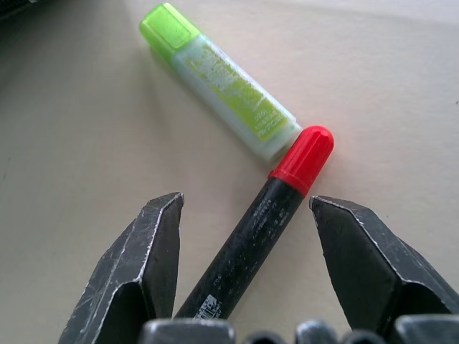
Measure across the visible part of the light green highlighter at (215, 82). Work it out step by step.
Real span ≈ 2.4 cm
Edges: (201, 97), (235, 64)
Span in pixels = sqrt((235 - 201)^2 + (97 - 64)^2) = 47 px
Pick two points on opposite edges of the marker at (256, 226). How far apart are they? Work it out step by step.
Real span ≈ 1.7 cm
Edges: (242, 217), (276, 239)
Span in pixels = sqrt((276 - 242)^2 + (239 - 217)^2) = 40 px
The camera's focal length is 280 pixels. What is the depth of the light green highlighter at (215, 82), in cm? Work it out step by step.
Depth = focal length * real span / span in pixels = 280 * 2.4 / 47 = 14.3 cm
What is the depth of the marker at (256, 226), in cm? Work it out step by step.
Depth = focal length * real span / span in pixels = 280 * 1.7 / 40 = 11.9 cm
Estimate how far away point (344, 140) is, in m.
0.135
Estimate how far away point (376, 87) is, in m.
0.139
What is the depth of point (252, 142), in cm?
13.6
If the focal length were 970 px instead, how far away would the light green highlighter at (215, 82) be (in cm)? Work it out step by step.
Depth = focal length * real span / span in pixels = 970 * 2.4 / 47 = 49.5 cm
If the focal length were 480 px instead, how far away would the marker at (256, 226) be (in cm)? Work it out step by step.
Depth = focal length * real span / span in pixels = 480 * 1.7 / 40 = 20.4 cm
